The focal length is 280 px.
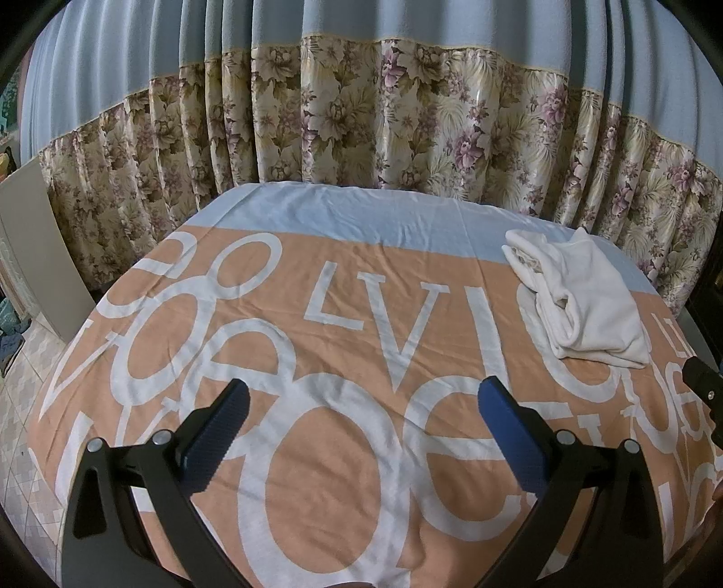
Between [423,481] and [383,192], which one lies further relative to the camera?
[383,192]

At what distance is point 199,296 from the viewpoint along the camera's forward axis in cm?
30.4

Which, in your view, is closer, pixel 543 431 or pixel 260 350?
pixel 543 431

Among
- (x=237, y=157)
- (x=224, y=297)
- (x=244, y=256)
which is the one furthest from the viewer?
(x=237, y=157)

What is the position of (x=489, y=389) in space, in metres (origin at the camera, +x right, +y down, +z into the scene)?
(0.049, 0.036, 0.095)

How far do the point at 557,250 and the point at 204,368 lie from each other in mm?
463

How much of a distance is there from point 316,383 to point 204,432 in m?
0.163

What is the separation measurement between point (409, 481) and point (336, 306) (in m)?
0.194

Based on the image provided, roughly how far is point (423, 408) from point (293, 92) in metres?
0.883

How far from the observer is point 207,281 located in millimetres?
326

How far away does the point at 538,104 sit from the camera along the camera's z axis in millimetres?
497

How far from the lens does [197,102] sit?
0.607 meters

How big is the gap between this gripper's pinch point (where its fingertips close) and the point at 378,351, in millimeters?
131

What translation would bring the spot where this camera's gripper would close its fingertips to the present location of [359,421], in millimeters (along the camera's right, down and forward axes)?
(-2, 63, 72)

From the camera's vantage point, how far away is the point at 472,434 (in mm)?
193

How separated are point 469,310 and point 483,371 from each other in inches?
3.42

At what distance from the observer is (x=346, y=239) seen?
0.415 metres

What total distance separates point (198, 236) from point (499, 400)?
0.486m

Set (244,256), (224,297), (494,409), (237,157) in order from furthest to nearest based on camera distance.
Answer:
(237,157) > (244,256) > (224,297) > (494,409)

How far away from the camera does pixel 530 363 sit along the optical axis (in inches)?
9.73

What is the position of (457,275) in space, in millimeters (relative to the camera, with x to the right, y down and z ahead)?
(129, -28, 359)

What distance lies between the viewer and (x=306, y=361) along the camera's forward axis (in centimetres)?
24.5

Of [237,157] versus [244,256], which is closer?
[244,256]

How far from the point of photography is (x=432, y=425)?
7.92 inches

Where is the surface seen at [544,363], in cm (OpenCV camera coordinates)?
(19.6, 7.2, 24.6)

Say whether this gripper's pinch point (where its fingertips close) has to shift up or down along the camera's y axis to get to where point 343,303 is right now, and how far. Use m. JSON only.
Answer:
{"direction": "up", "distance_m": 0.027}

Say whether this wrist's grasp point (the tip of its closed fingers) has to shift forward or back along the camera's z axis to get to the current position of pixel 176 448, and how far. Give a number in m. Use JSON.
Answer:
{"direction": "back", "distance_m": 0.073}
